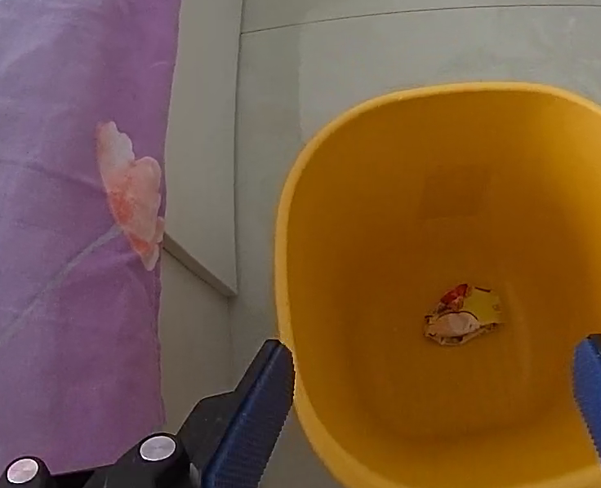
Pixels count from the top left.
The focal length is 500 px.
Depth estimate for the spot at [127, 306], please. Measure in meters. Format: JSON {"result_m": 0.227}
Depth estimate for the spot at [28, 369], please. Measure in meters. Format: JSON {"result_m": 0.174}
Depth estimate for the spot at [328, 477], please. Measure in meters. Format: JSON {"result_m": 0.545}
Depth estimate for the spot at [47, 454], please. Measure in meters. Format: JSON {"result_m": 0.168}
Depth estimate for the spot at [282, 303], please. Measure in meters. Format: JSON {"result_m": 0.229}
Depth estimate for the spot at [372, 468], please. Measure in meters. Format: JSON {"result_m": 0.203}
